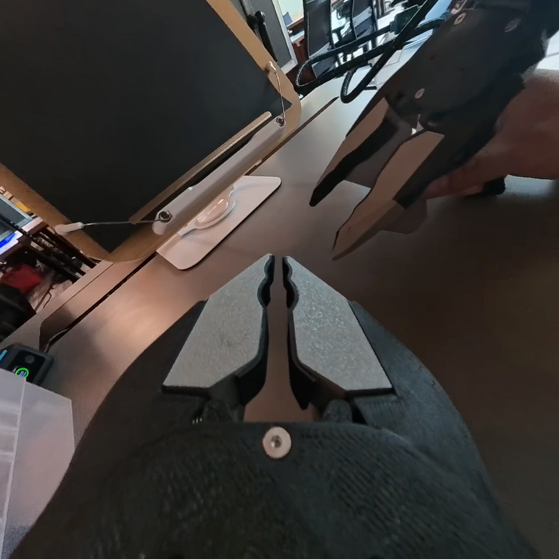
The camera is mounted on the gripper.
(1) quick q: the spot at pixel (38, 488) farther from cam than the spot at pixel (534, 96)?
1: No 2: Yes
Solution: 2: Yes
(2) Between the spot at pixel (470, 304) and the spot at pixel (461, 403), which is further from where the shot was taken?
1: the spot at pixel (461, 403) 2: the spot at pixel (470, 304)
Solution: 2: the spot at pixel (470, 304)
(3) please estimate depth for the spot at pixel (23, 355)
1: 0.296 metres 2: 0.156 metres
Solution: 1: 0.296 metres
(4) Find the distance between the spot at pixel (109, 54) and the camera.
1: 0.116 metres 2: 0.243 metres
Solution: 2: 0.243 metres
